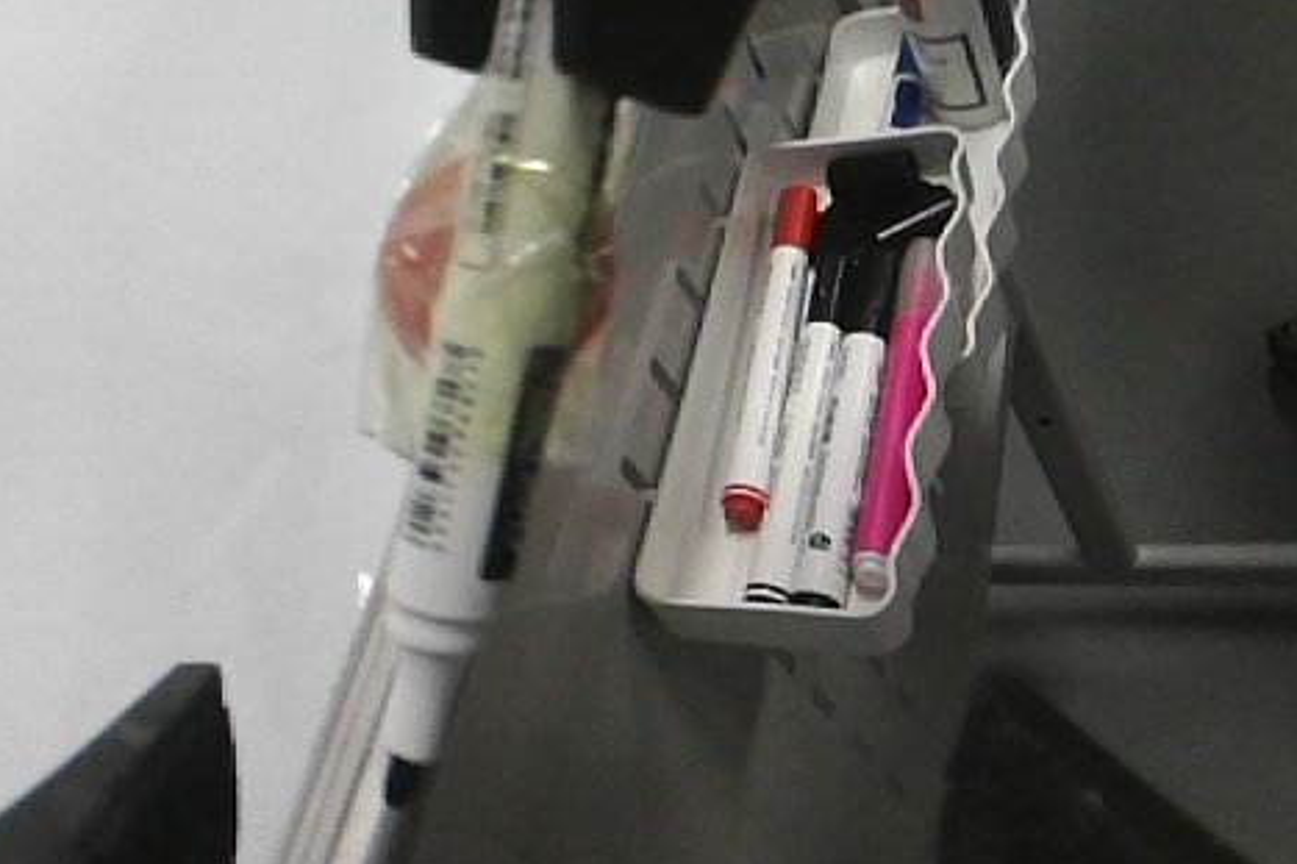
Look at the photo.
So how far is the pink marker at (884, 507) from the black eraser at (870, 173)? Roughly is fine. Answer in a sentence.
distance from the pink marker at (884, 507) to the black eraser at (870, 173) is roughly 15 centimeters
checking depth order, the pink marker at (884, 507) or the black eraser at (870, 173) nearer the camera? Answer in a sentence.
Of the pink marker at (884, 507) and the black eraser at (870, 173), nearest the camera position is the pink marker.
